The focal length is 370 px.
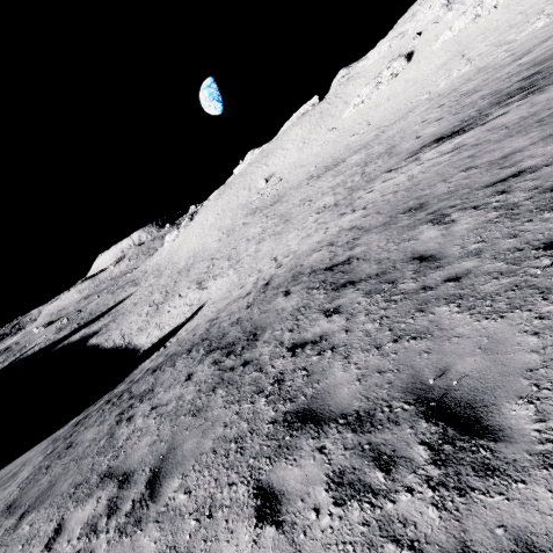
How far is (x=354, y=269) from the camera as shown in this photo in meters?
8.87

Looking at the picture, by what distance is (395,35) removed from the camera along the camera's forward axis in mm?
69030

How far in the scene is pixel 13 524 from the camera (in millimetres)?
6840

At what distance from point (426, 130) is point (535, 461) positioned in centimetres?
3243

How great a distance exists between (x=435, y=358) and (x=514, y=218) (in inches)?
142

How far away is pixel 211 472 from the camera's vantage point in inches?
182

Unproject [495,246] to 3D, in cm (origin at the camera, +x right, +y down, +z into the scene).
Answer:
(336, -46, 594)

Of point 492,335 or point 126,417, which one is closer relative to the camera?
point 492,335

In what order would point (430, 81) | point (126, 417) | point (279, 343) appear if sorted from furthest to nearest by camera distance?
1. point (430, 81)
2. point (126, 417)
3. point (279, 343)

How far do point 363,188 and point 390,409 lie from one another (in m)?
22.6

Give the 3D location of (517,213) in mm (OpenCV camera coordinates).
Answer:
(4028, -1043, 6505)

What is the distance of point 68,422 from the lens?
80.4 feet

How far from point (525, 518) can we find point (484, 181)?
28.0 feet

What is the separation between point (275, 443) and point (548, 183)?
6.49 meters

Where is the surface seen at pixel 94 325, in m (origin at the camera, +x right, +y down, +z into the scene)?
(-37.18, 9.96, 73.22)

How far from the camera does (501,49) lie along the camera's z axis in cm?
3838

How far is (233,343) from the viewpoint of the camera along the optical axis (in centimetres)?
935

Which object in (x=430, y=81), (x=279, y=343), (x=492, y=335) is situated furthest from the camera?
(x=430, y=81)

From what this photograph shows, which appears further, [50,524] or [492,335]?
[50,524]

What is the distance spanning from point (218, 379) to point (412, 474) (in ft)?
16.7

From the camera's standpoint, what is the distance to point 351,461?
139 inches

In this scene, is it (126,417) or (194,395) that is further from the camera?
(126,417)

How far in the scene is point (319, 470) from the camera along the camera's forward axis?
3.66 m
